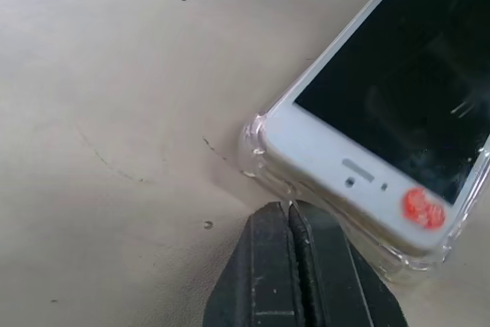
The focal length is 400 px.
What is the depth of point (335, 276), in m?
0.066
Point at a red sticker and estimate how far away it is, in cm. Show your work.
Pixel: (421, 210)
Endpoints: (405, 195), (439, 226)
Size in the image = √((439 − 405)² + (226 − 195)²) = 46 px
Physical size ≈ 1.2 cm
Distance from the camera = focal length × physical size / size in the image = 400 × 1.2 / 46 = 10.4 cm
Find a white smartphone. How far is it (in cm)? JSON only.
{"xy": [416, 137], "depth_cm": 10.9}
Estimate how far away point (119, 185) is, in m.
0.101
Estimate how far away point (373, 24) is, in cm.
12.9
